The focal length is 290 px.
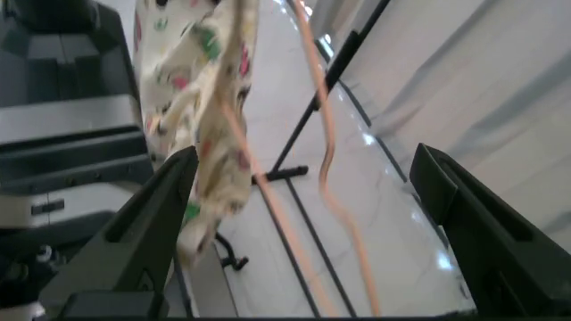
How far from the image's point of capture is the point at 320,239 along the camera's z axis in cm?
122.4

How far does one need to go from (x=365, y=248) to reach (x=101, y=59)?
3.931ft

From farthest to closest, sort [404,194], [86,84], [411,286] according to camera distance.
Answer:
[404,194]
[411,286]
[86,84]

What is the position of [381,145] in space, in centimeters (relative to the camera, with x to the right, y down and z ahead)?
(58.3, -8.9, 171.9)

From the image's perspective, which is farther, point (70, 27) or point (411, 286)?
point (411, 286)

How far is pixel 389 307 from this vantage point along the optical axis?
115.4 centimetres

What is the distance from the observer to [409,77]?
1.531 meters

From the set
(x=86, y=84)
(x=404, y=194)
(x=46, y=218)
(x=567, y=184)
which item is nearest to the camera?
(x=46, y=218)

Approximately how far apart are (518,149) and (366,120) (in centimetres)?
80.5

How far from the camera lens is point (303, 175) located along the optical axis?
1.398 m

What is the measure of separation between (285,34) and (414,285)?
1.791 meters

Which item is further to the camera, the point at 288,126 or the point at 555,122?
the point at 288,126

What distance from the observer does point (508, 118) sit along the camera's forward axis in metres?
1.177

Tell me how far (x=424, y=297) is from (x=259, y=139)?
1.027m

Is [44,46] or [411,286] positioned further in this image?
[411,286]

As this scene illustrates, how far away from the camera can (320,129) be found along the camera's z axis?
5.349ft

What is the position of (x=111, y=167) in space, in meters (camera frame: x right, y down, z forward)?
(-0.199, 0.007, 0.333)

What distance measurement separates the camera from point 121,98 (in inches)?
14.57

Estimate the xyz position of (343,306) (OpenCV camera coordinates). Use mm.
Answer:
(230, 553, 1091)

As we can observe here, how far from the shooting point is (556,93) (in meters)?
1.033

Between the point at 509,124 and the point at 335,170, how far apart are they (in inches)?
29.99

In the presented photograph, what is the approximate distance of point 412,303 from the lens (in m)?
1.200

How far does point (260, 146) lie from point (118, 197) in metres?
1.108
